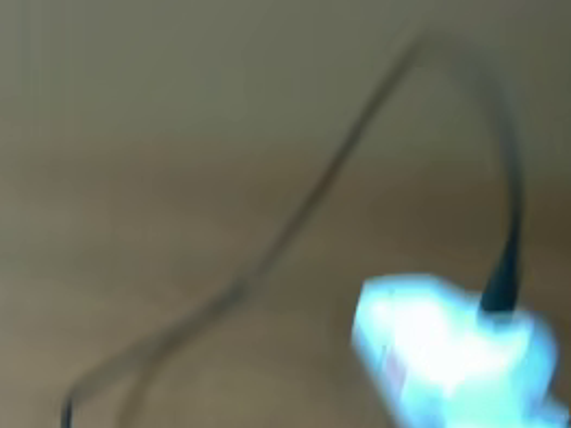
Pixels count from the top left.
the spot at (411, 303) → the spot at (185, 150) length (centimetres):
29.7
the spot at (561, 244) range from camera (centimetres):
54.0
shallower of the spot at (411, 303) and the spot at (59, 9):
spot at (411, 303)
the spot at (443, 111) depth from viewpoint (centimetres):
60.4
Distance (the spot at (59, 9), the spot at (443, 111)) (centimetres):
32.7
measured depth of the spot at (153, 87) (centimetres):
59.6
